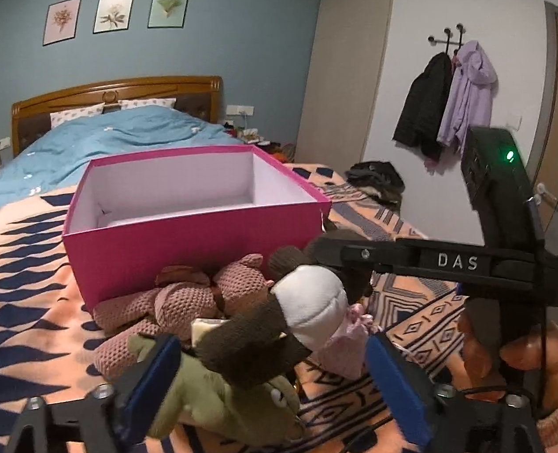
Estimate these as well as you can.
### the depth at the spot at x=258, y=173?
46.9 cm

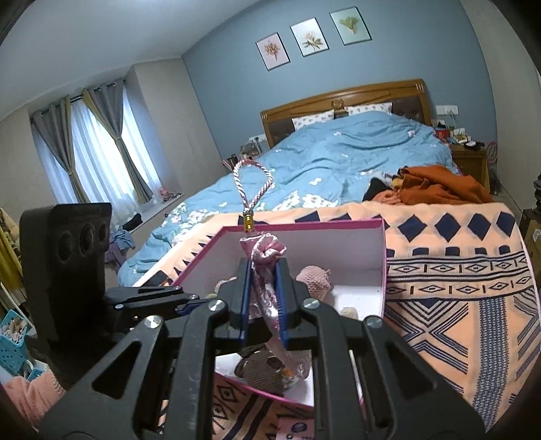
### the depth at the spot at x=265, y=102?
215.3 cm

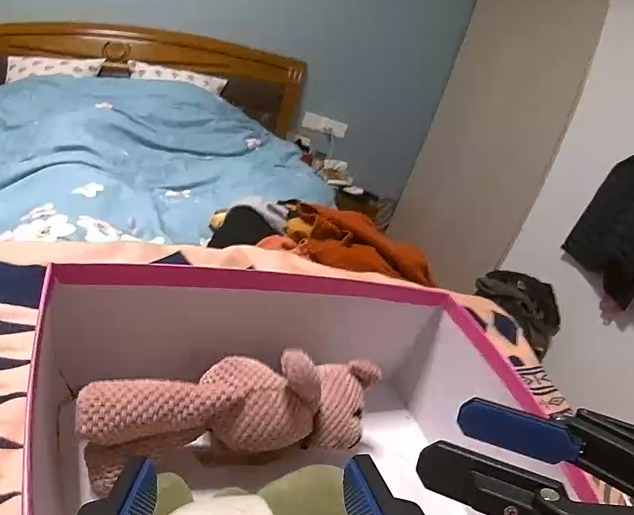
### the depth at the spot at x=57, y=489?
15.5 cm

